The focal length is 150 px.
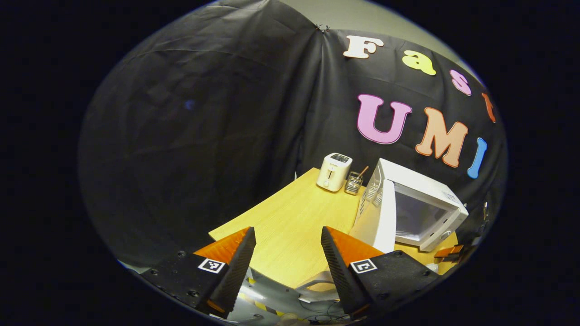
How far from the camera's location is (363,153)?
31.19 inches

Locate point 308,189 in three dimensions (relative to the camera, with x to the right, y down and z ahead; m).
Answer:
(0.088, 0.123, 0.661)

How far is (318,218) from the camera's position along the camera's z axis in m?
0.479

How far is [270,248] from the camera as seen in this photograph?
323mm

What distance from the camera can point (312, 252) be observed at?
328mm

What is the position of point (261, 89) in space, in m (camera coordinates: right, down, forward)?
(-0.122, -0.375, 0.539)

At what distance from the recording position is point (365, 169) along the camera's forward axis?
71.8 cm

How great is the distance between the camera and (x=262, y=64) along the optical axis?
1.537 ft

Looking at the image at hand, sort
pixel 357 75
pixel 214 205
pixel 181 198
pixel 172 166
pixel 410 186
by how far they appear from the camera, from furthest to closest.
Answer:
pixel 357 75 > pixel 214 205 > pixel 181 198 > pixel 172 166 > pixel 410 186

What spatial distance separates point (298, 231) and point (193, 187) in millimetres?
404

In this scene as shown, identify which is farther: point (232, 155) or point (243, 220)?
point (232, 155)

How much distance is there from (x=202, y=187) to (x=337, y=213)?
0.534 meters

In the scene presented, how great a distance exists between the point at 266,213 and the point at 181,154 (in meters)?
0.356

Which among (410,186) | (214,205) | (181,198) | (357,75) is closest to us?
(410,186)

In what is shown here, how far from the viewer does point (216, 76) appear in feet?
1.145

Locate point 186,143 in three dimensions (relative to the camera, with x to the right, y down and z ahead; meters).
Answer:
(-0.327, -0.079, 0.367)

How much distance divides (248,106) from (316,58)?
0.675 meters

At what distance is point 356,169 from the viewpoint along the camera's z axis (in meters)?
0.835

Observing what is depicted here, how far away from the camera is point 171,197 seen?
370 millimetres

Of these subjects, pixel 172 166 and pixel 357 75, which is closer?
pixel 172 166

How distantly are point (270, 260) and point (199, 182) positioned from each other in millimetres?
386

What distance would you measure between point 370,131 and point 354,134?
10.3cm

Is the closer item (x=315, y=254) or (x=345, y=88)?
(x=315, y=254)
